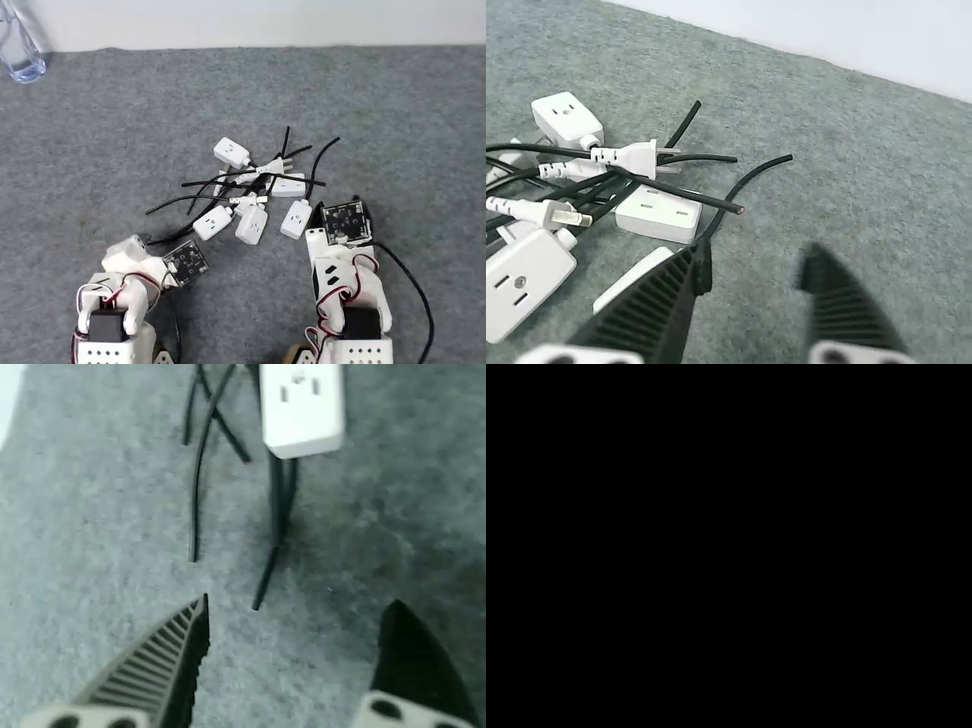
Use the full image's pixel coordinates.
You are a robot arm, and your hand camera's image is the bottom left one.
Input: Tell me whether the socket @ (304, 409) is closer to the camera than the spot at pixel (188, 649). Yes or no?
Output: no
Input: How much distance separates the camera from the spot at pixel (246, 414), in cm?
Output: Somewhere near 17.4cm.
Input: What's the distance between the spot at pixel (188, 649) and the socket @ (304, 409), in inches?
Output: ~3.8in
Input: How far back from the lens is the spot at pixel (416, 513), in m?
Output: The depth is 0.124m.
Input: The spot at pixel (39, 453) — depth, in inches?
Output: I'd estimate 12.9in.
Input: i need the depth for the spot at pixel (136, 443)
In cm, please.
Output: The spot at pixel (136, 443) sits about 23.2cm away.
